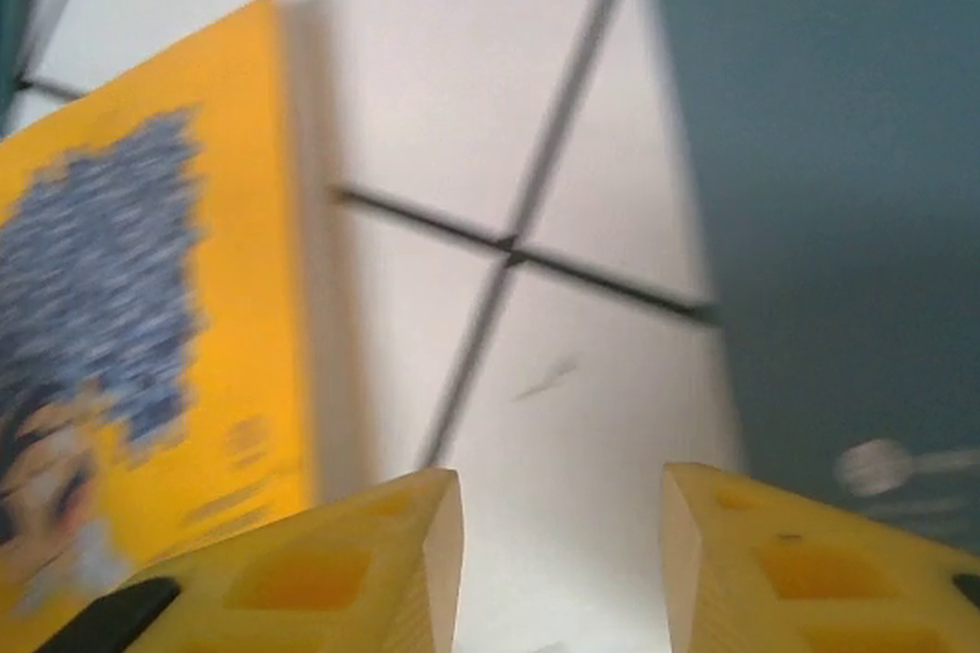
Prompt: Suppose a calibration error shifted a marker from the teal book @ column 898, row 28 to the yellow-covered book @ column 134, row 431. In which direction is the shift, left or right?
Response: left

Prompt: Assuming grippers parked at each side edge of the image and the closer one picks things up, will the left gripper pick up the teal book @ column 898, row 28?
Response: no

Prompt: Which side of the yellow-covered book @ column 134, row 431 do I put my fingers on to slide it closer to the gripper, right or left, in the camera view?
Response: left

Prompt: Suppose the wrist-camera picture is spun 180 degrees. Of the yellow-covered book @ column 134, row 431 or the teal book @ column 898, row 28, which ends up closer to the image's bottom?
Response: the teal book

